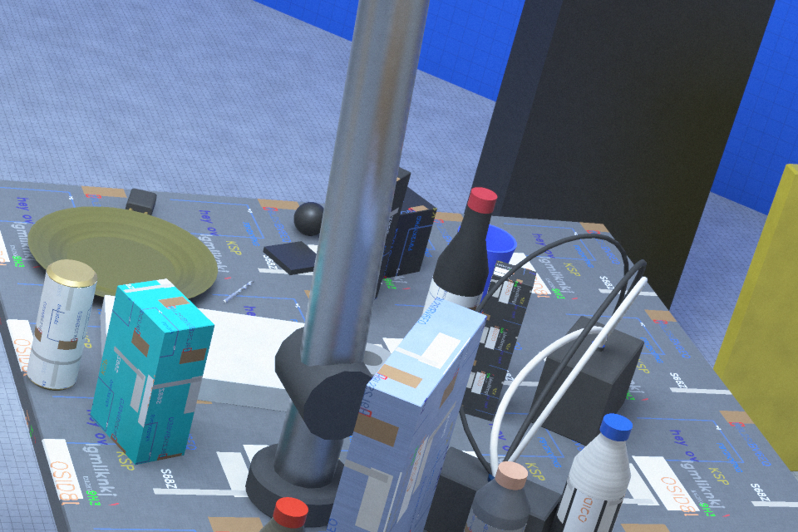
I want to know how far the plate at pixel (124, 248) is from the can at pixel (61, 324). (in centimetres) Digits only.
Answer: 35
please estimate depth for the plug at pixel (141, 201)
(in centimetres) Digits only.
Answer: 273
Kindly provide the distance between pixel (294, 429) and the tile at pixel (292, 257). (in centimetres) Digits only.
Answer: 54
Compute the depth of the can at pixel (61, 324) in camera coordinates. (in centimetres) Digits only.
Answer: 231
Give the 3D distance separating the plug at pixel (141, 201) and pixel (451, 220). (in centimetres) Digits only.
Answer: 44
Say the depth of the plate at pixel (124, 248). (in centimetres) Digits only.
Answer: 265
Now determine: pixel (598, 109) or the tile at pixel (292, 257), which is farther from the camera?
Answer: pixel (598, 109)
